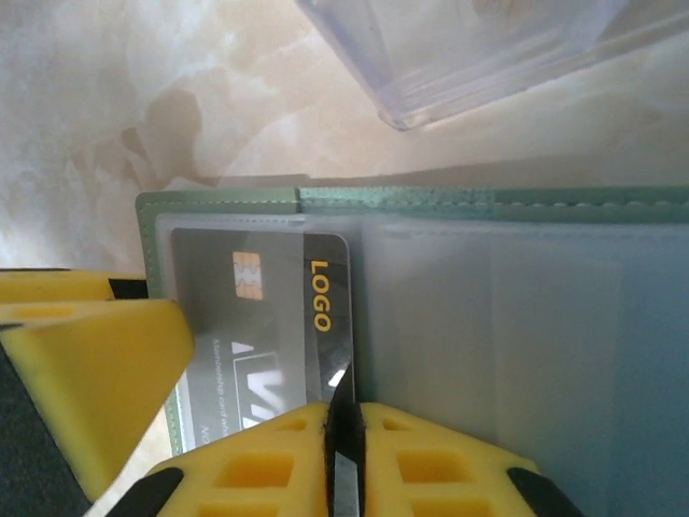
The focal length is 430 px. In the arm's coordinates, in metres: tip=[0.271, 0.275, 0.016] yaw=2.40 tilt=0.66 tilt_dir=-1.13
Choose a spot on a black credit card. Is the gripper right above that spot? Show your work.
Black credit card: at (269, 323)
Spot straight below the gripper: (347, 423)
Offset right in the image ≈ -0.020 m
Offset up in the image ≈ 0.020 m
Image right, in the arm's axes = (cos(yaw), sin(yaw)) = (cos(2.40), sin(2.40)) = (-0.737, 0.675)
Image up, in the arm's axes = (-sin(yaw), cos(yaw)) = (-0.675, -0.737)
Move = offset right * image right + offset up * image up = -0.020 * (-0.737, 0.675) + 0.020 * (-0.675, -0.737) = (0.001, -0.028) m
Target = tip + move = (0.271, 0.275) + (0.001, -0.028) = (0.272, 0.247) m
Length of the move = sqrt(0.001^2 + (-0.028)^2) = 0.028 m
Lined up (within 0.02 m)? 0.028 >= 0.02, so no
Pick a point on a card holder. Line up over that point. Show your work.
Card holder: at (215, 201)
Spot straight below the gripper: (347, 423)
Offset right in the image ≈ -0.036 m
Offset up in the image ≈ 0.047 m
Image right, in the arm's axes = (cos(yaw), sin(yaw)) = (cos(2.40), sin(2.40)) = (-0.737, 0.675)
Image up, in the arm's axes = (-sin(yaw), cos(yaw)) = (-0.675, -0.737)
Move = offset right * image right + offset up * image up = -0.036 * (-0.737, 0.675) + 0.047 * (-0.675, -0.737) = (-0.005, -0.059) m
Target = tip + move = (0.271, 0.275) + (-0.005, -0.059) = (0.266, 0.216) m
Length of the move = sqrt((-0.005)^2 + (-0.059)^2) = 0.059 m
Already lined up (within 0.02 m)? 0.059 >= 0.02, so no
